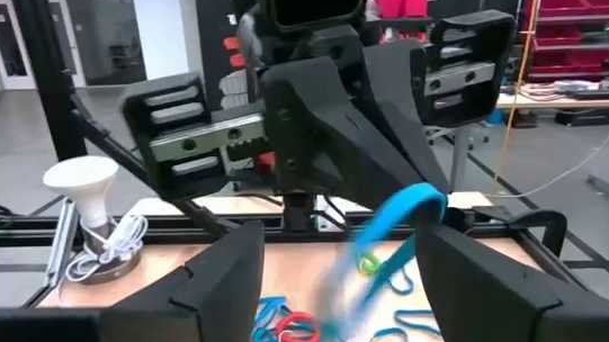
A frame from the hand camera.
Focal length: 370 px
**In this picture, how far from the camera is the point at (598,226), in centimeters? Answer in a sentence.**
From the lens, the point at (598,226) is about 225.4 centimeters away.

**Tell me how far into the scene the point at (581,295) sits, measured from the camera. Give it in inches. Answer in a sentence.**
The range from the camera to the point at (581,295) is 2.4 inches.

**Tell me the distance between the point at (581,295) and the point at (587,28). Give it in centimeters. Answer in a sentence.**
The segment joining the point at (581,295) and the point at (587,28) has a length of 456.4 centimeters.

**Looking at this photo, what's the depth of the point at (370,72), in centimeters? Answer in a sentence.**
Along the camera's viewing axis, the point at (370,72) is 14.9 centimeters out.

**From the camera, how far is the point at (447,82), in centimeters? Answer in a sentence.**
The distance between the lens and the point at (447,82) is 18.4 centimeters.

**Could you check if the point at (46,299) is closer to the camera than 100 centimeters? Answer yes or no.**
yes

